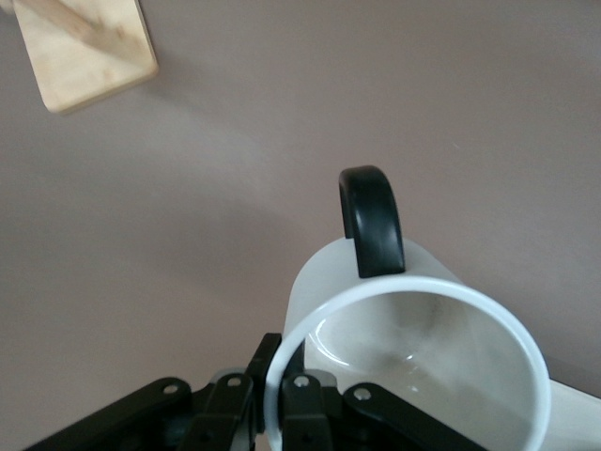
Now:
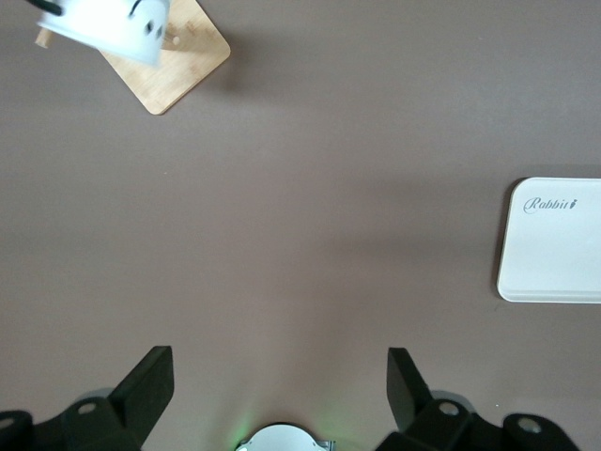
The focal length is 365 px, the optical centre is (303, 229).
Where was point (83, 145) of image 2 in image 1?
out of view
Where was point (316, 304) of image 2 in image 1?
hidden
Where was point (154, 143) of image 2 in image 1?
[39, 140]
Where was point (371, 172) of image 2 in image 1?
[270, 265]
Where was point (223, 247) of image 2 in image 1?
[66, 289]
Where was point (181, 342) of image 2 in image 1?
out of view
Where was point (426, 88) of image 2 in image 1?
hidden
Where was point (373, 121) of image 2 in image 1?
[292, 203]
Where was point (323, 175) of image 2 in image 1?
[211, 247]
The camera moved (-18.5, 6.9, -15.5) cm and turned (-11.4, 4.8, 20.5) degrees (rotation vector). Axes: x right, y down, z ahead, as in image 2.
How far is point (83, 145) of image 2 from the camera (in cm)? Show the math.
In image 1: out of view, so can't triangulate
Depth by eye ≈ 58.5 cm
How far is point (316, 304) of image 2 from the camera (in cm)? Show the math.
In image 1: hidden, so can't triangulate
Depth by eye ≈ 65.5 cm
